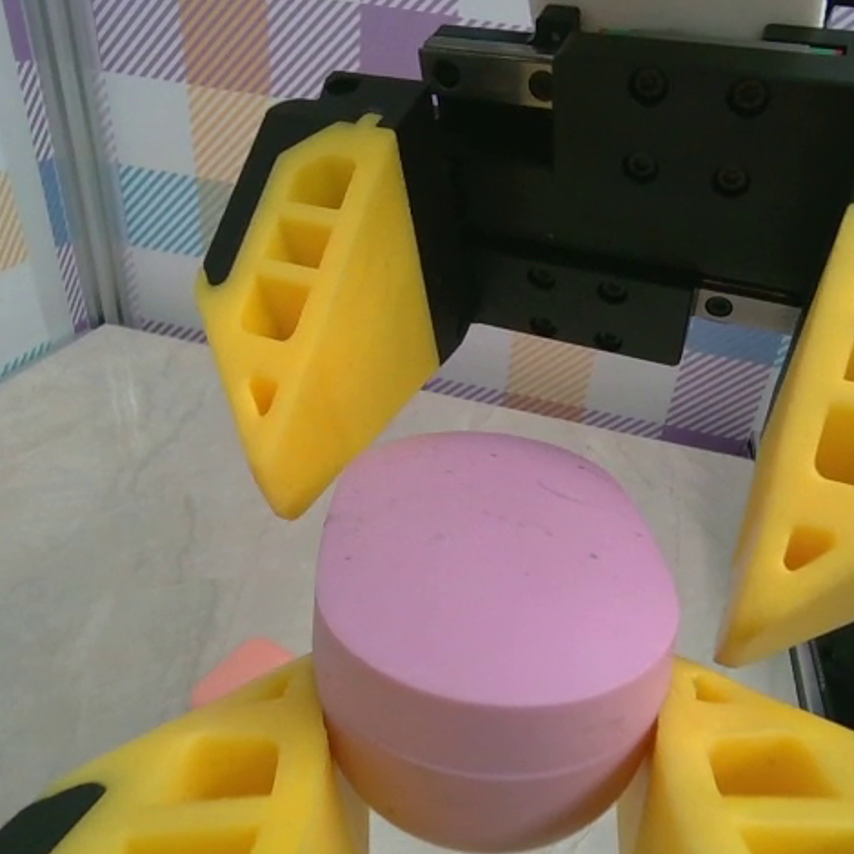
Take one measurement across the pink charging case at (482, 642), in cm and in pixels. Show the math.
Real span ≈ 3.3 cm
Edge pixels: (315, 632), (670, 655)
Apparent span = √((670 - 315)² + (655 - 632)²) = 356 px
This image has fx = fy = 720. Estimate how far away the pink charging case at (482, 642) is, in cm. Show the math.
Distance = focal length · real span / apparent span = 720 · 3.3 / 356 = 6.7 cm
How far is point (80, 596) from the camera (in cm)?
46.1
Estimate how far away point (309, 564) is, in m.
0.511
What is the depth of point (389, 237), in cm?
12.4
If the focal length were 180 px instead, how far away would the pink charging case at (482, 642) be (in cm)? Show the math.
Distance = focal length · real span / apparent span = 180 · 3.3 / 356 = 1.7 cm
